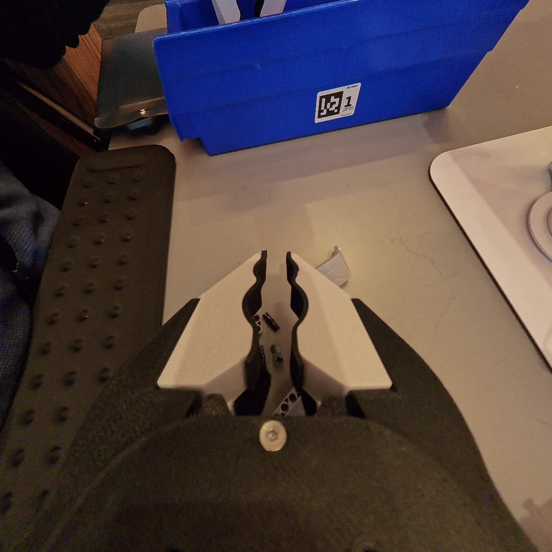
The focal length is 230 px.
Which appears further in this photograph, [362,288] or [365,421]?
[362,288]

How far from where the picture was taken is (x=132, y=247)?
0.19 metres

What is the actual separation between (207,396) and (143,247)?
0.17 meters

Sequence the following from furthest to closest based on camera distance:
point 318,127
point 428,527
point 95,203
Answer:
point 318,127, point 95,203, point 428,527

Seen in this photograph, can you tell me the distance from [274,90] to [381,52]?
0.288ft

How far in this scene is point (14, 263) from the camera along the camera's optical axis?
17.1cm

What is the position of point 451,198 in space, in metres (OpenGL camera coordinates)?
(0.157, 0.069, -0.207)

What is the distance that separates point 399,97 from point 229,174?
0.604ft

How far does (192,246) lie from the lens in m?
0.21

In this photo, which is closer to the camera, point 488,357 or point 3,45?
point 488,357

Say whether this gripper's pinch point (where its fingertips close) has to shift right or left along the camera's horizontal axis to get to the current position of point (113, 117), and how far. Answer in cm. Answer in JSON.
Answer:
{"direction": "left", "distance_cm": 17.9}

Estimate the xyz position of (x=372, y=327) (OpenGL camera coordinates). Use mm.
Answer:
(34, -18, -82)

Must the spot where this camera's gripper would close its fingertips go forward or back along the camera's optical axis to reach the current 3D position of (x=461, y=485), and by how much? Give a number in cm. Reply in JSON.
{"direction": "back", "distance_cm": 10.6}

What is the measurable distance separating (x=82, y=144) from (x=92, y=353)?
342 mm

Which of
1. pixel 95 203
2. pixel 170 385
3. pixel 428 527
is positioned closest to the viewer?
pixel 428 527

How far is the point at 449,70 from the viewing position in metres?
0.21

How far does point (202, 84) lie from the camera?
179mm

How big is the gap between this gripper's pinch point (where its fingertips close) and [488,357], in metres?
0.17

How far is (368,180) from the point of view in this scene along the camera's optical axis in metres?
0.23

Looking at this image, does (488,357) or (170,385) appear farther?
(488,357)

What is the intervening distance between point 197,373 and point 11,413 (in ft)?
0.60

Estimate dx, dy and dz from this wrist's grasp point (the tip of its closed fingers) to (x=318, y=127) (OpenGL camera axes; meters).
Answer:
(0.044, 0.141, -0.090)

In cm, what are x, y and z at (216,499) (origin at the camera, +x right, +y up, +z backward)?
(-1.1, -4.0, -4.1)

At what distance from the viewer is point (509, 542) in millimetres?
40

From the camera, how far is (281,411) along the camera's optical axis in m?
0.15

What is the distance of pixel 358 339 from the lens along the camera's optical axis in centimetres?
7.7

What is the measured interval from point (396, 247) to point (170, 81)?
219 millimetres
